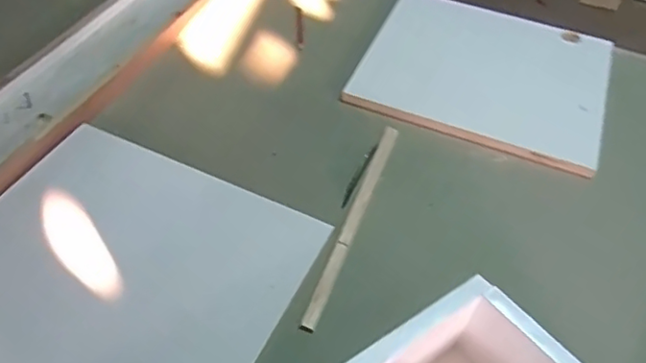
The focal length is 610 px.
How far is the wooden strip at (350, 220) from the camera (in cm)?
85.3
